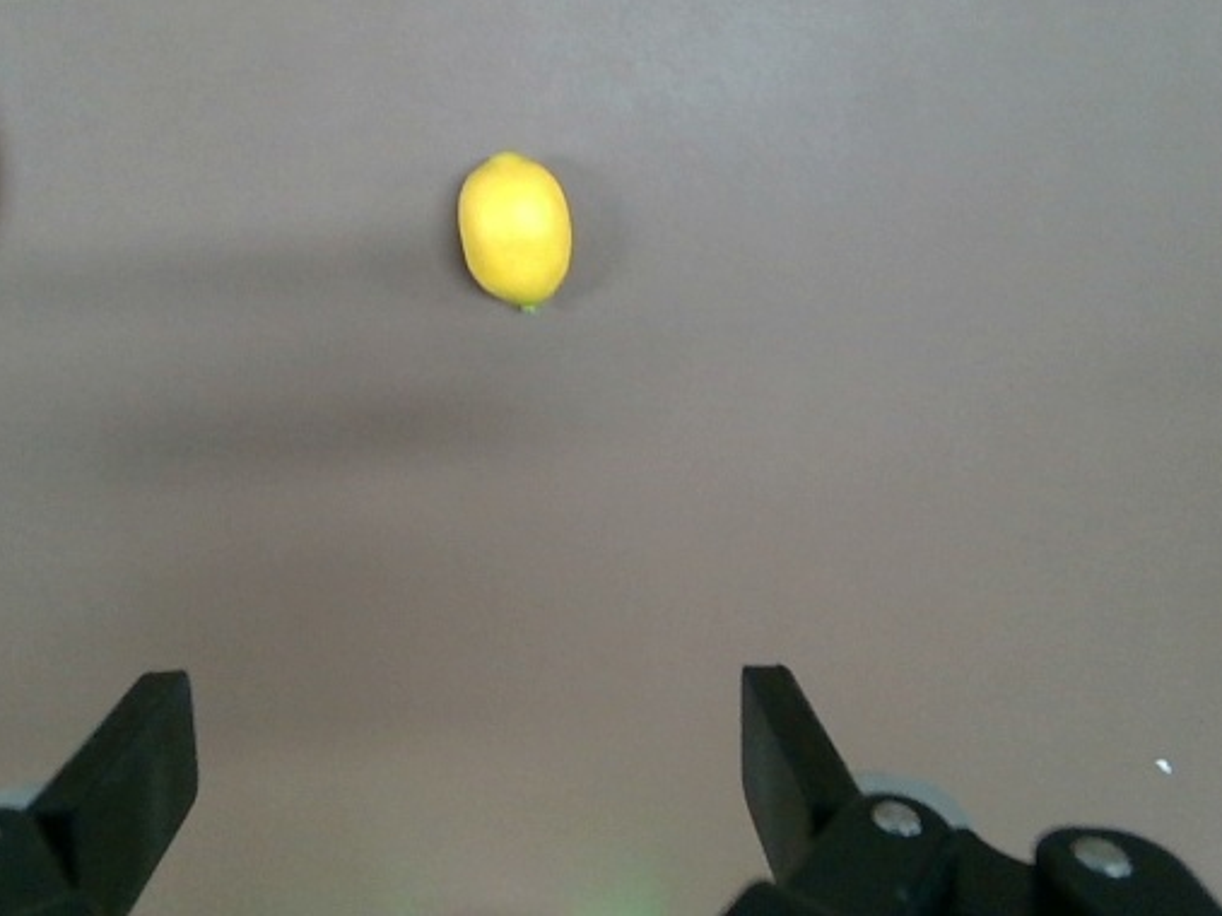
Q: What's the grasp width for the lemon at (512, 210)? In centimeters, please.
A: Close to 6.0 centimeters.
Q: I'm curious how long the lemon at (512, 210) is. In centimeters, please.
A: close to 8.4 centimeters
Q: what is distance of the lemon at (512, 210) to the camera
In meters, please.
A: The lemon at (512, 210) sits about 0.503 meters away.
